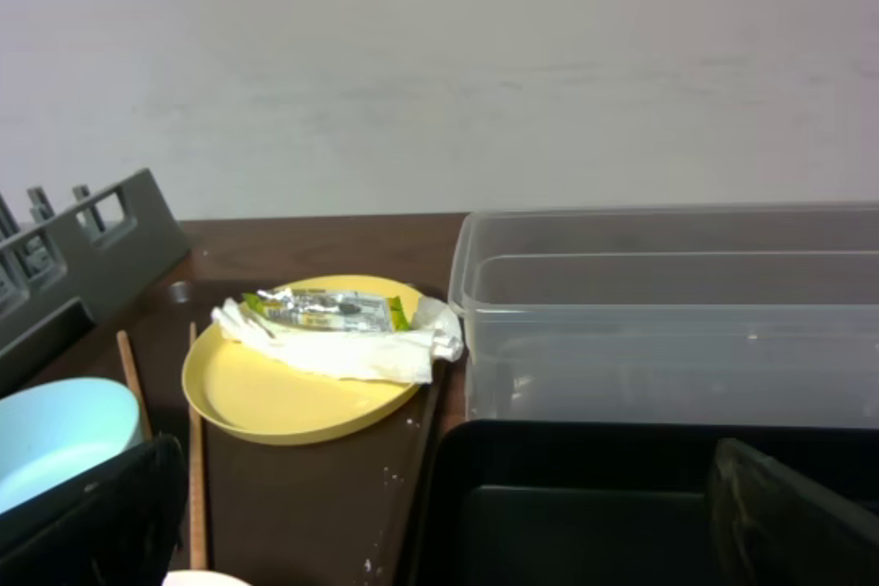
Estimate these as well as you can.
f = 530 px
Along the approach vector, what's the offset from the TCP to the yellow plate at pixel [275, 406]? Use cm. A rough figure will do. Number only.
22
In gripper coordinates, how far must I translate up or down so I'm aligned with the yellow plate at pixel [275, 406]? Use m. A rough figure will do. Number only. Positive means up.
-0.15
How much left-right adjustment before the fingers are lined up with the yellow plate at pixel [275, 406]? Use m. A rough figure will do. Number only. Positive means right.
-0.11
